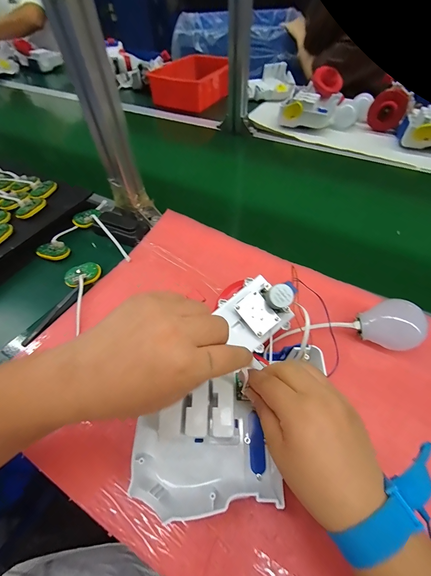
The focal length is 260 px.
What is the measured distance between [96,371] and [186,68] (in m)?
1.123

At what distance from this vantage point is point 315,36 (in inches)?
34.51

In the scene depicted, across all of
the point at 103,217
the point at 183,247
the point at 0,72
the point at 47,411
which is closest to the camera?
the point at 47,411

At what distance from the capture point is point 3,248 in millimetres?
427

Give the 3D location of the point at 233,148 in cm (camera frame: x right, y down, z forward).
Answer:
(5.3, -41.3, 77.7)

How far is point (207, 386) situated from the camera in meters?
0.246

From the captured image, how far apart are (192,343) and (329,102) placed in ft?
2.887

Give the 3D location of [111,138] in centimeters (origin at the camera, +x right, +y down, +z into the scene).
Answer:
(-15.8, -22.6, 39.6)

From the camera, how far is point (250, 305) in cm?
27.4

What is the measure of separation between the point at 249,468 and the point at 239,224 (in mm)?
772

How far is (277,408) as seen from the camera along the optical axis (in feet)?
0.636

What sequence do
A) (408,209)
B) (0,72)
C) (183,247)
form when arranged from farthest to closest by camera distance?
(0,72), (408,209), (183,247)

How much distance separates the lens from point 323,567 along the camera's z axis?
0.217m

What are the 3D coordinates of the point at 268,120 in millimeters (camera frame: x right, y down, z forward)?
(163, -513, 803)

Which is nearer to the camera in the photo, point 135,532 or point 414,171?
point 135,532

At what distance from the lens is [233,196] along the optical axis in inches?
33.58

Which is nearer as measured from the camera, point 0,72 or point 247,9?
point 247,9

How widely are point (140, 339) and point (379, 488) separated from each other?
17.7 cm

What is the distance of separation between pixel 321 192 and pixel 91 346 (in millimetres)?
777

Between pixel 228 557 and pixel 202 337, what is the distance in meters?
0.210

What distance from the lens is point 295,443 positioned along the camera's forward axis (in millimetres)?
175

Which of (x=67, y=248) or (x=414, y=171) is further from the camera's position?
(x=414, y=171)

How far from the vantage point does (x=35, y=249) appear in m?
0.453
